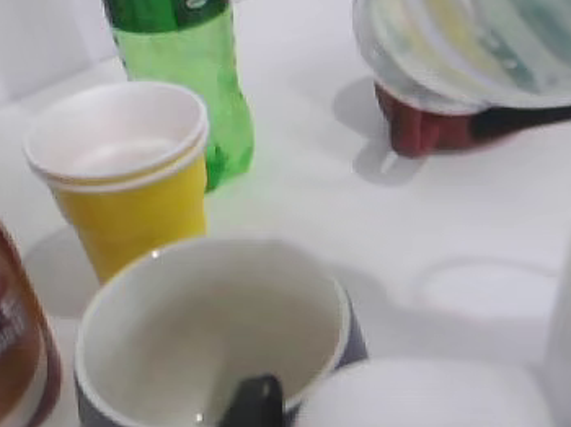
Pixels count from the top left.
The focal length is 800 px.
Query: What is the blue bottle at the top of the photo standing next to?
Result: The bottle at the top is green rather than blue, and it stands next to a yellow paper cup.
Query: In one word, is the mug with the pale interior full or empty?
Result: Empty
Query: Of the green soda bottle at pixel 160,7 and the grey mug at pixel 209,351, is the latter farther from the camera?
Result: No.
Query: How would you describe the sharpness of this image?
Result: Soft and blurry
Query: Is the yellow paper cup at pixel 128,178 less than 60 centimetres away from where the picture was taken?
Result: Yes.
